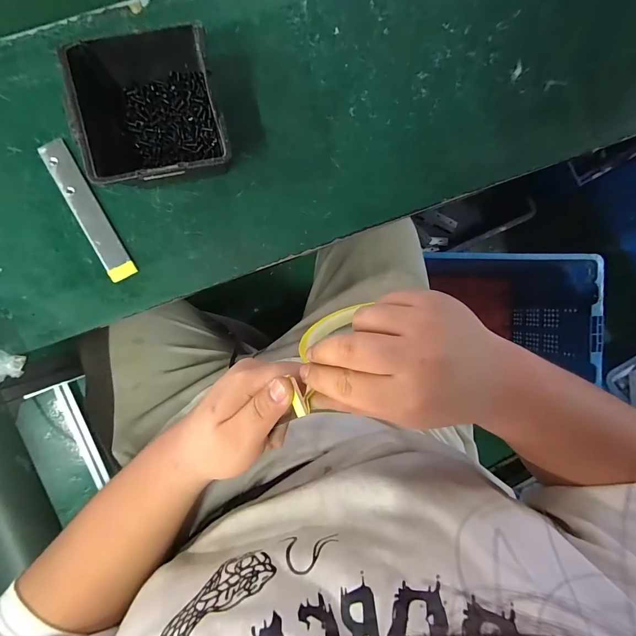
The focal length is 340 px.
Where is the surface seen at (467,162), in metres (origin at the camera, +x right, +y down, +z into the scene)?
(0.162, -0.168, 0.364)

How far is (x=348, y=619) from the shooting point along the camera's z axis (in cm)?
19.2

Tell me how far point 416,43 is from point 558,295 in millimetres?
847

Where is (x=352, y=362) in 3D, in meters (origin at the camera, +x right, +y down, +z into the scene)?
(0.019, 0.025, 0.189)

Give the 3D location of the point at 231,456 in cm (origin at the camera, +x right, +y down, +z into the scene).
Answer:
(-5.7, 9.1, 22.1)

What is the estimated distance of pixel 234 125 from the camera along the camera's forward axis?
33.9cm

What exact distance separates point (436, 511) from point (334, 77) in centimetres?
40.7

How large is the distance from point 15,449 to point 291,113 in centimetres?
45.3

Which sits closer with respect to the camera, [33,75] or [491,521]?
[491,521]

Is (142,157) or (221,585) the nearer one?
(221,585)

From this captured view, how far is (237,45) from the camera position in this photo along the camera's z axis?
0.338m

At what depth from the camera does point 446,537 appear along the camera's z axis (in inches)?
8.53

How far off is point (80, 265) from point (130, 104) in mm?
163

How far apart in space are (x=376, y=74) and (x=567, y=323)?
0.894 metres

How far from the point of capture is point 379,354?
185 mm

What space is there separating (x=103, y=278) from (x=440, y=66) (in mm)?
415

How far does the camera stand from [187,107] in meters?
0.326

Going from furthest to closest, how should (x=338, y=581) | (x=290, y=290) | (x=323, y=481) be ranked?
(x=290, y=290), (x=323, y=481), (x=338, y=581)

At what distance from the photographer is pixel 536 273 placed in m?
0.994

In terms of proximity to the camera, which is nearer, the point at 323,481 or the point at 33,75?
the point at 323,481

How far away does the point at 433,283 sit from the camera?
133.1cm

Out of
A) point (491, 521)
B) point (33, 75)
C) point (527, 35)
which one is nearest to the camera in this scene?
point (491, 521)

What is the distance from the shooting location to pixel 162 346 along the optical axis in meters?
0.520
